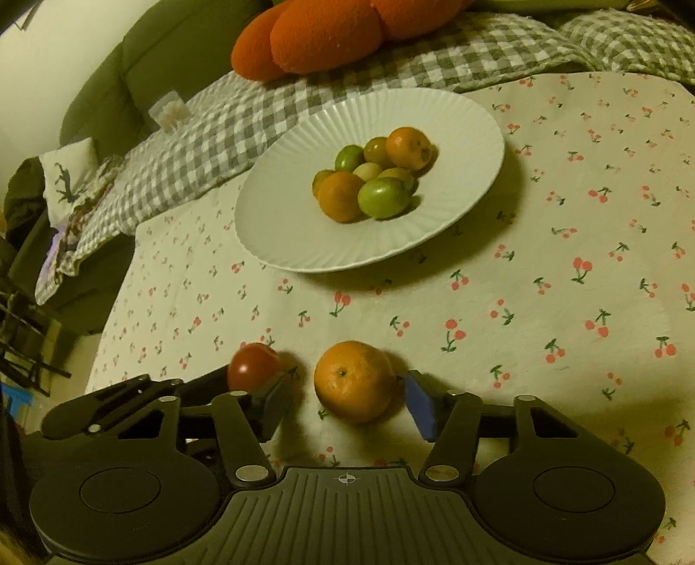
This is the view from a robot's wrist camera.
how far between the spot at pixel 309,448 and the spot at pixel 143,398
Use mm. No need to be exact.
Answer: 101 mm
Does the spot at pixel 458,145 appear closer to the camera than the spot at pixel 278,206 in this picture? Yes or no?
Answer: yes
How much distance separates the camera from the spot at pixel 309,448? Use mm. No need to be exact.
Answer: 169 mm
